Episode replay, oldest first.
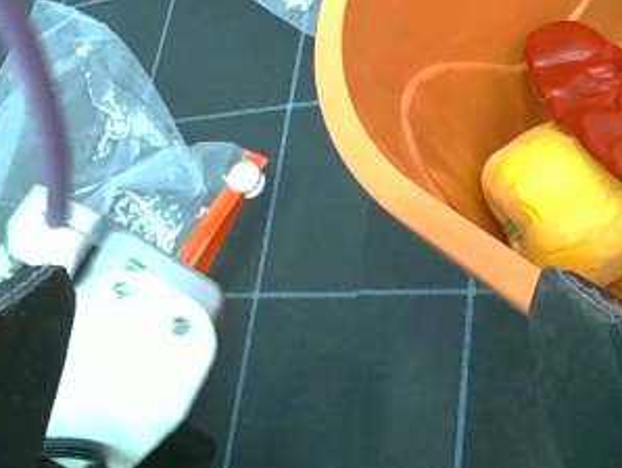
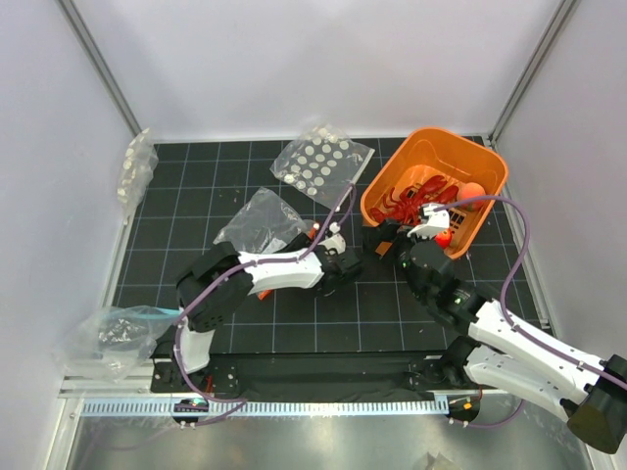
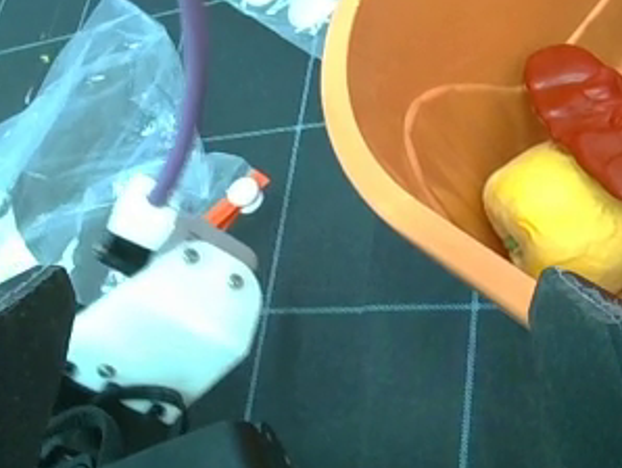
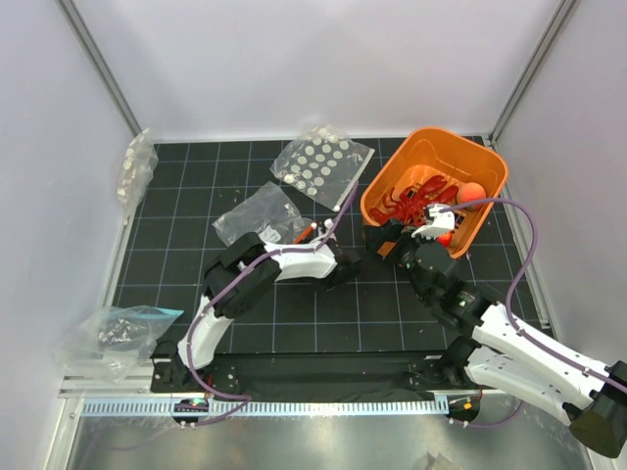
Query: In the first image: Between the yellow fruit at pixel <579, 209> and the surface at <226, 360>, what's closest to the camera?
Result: yellow fruit at pixel <579, 209>
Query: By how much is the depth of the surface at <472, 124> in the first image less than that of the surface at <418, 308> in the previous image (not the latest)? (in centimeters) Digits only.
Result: 8.7
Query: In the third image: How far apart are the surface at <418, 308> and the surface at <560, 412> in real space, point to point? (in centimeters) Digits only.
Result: 24.0
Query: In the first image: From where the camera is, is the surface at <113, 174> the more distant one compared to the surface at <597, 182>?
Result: Yes.
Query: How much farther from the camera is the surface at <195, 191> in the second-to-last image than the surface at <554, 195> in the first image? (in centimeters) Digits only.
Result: 17.7
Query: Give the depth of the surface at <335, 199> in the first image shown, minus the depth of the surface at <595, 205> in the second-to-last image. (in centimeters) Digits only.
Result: 13.7
